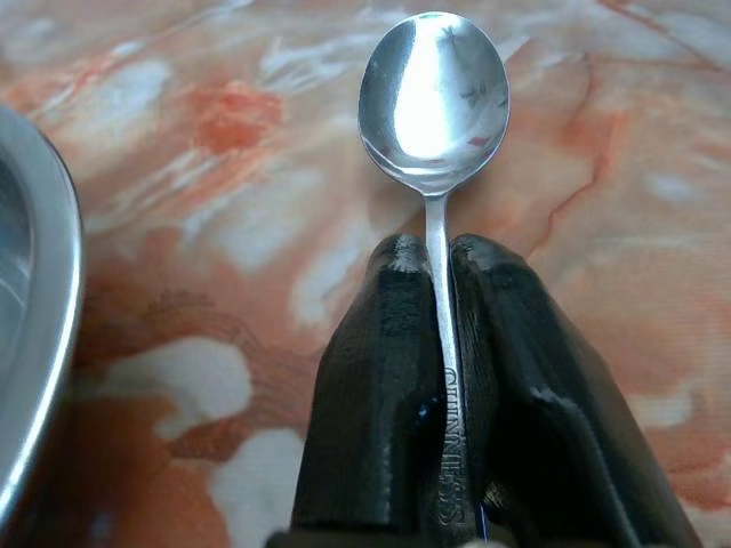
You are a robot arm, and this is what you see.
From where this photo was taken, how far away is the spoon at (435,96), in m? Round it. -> 0.13 m
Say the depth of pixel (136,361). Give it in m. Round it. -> 0.11 m
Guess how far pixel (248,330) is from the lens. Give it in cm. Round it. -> 11 cm
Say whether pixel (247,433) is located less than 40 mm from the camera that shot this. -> No
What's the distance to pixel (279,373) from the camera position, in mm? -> 103 mm
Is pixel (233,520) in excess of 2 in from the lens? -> Yes
